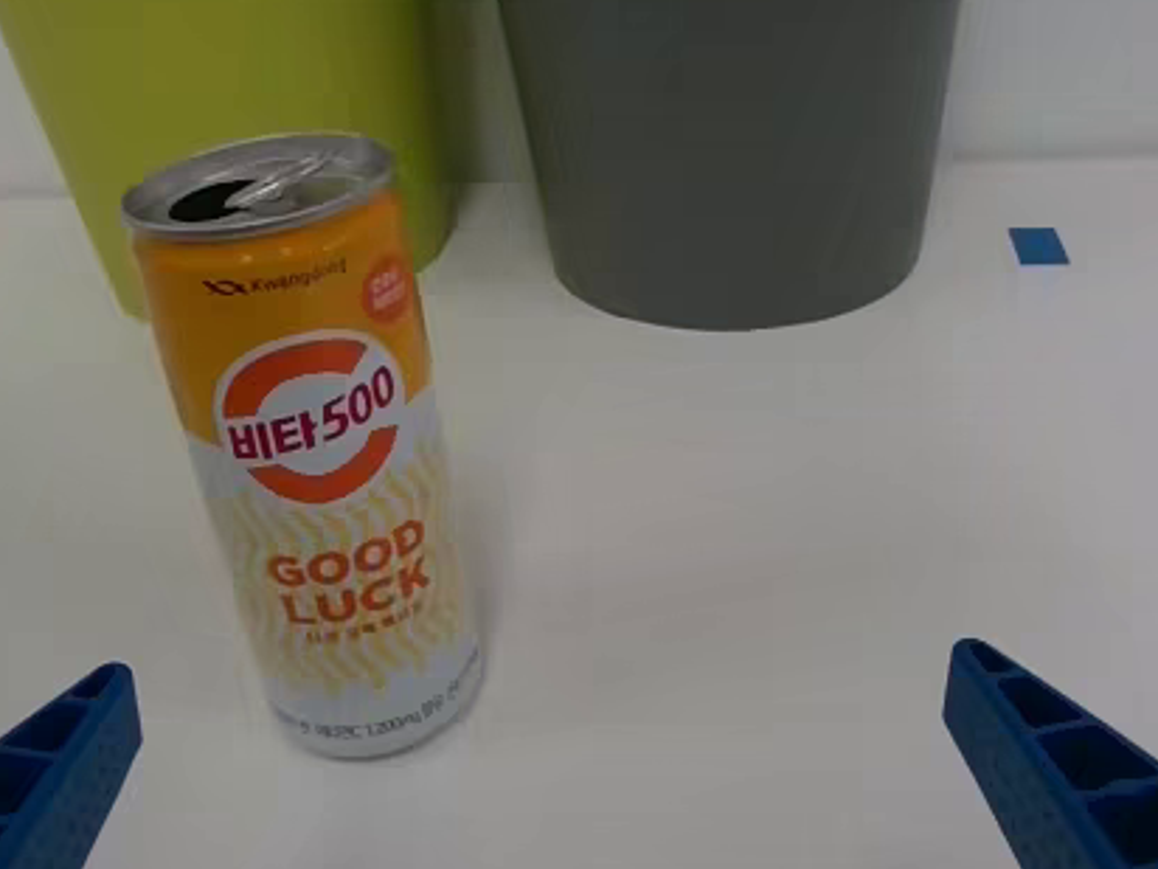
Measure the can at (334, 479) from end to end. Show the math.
Actual size ≈ 13.8 cm
Endpoints: (246, 143), (404, 747)
Apparent size = √((404 - 246)² + (747 - 143)²) = 624 px
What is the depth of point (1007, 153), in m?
0.54
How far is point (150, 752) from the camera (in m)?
0.27
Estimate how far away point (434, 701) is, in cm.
25.2
